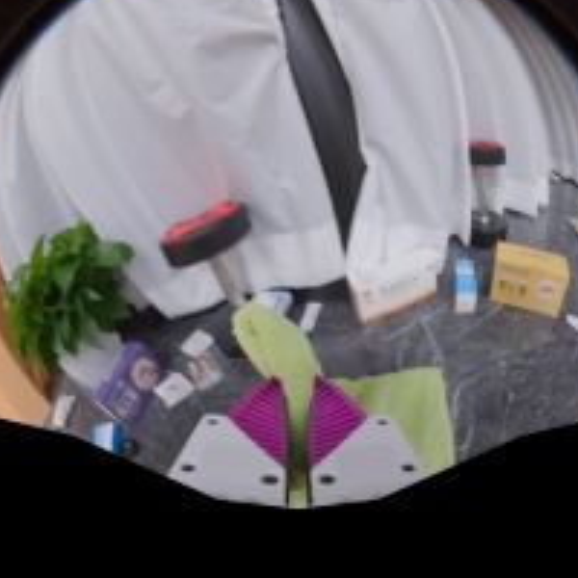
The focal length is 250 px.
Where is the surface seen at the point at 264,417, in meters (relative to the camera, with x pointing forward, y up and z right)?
(0.103, -0.058, -0.011)

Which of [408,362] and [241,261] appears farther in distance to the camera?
[241,261]

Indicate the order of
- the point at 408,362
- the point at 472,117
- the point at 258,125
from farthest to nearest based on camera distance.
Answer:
1. the point at 472,117
2. the point at 408,362
3. the point at 258,125

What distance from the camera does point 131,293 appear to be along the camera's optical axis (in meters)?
0.575

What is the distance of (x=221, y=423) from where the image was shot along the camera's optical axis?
94 millimetres

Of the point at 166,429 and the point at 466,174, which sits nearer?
the point at 166,429

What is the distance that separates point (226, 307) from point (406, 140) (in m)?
0.489

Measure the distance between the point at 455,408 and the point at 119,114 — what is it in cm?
68.4

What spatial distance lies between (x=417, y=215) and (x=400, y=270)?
0.109 meters

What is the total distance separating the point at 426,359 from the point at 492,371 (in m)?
0.117

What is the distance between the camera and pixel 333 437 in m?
0.090

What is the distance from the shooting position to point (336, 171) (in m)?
0.392

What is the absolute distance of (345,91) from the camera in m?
0.317

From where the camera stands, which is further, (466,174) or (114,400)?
(466,174)

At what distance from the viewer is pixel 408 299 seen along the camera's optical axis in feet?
1.442

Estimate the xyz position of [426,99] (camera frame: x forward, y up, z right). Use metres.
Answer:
(0.273, 0.305, 0.220)

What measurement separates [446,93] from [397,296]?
0.405 metres

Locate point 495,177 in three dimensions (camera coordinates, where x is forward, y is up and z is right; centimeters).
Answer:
(46.9, 30.6, 57.6)

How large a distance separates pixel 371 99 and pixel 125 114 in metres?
0.411

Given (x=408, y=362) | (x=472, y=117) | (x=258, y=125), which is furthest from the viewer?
(x=472, y=117)

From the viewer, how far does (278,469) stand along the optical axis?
70 millimetres

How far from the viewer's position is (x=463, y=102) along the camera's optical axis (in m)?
0.306

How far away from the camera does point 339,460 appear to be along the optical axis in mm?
74
